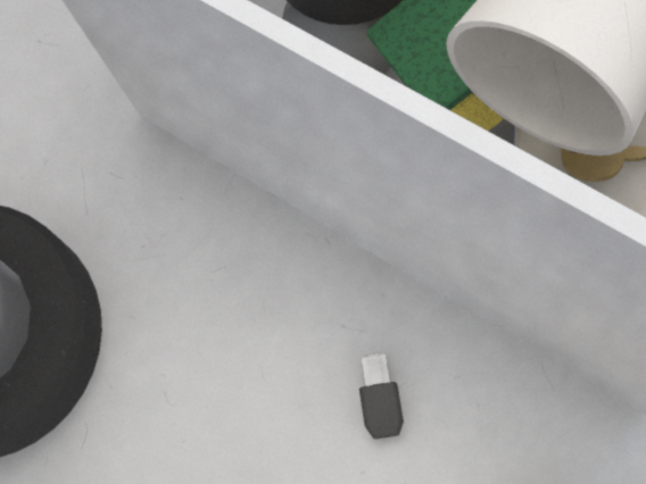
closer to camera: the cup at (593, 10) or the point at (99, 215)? cup at (593, 10)
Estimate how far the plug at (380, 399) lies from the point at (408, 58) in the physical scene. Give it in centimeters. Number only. 16.5
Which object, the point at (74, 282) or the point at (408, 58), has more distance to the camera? point at (74, 282)
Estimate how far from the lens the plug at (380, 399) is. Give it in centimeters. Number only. 55.8
